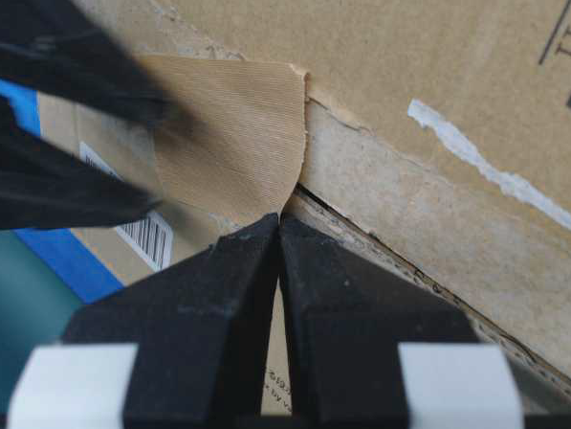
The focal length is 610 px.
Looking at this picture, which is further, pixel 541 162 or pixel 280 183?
pixel 280 183

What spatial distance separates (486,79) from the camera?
109 mm

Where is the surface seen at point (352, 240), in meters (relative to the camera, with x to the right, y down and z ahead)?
(0.016, 0.006, 0.144)

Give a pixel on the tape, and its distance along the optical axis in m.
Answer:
(232, 146), 0.165 m

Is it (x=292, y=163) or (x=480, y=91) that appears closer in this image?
(x=480, y=91)

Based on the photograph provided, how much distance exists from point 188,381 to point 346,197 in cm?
8.5

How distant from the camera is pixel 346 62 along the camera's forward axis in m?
0.129

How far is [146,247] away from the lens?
0.719 feet

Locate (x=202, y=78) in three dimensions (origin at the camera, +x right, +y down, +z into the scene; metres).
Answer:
(-0.023, -0.037, 0.165)

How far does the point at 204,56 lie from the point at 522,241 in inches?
3.72

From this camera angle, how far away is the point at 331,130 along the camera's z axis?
0.138 meters

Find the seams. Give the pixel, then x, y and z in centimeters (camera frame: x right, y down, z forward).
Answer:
(390, 260), at (2.4, 1.0, 13.7)

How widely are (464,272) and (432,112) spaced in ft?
0.108

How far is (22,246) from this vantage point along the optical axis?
0.579m

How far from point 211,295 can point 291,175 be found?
7.2 cm

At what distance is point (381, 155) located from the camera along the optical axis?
0.427ft

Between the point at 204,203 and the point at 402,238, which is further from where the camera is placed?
the point at 204,203

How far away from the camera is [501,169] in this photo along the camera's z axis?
11.2 cm

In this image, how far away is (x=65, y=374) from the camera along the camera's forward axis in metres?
0.063
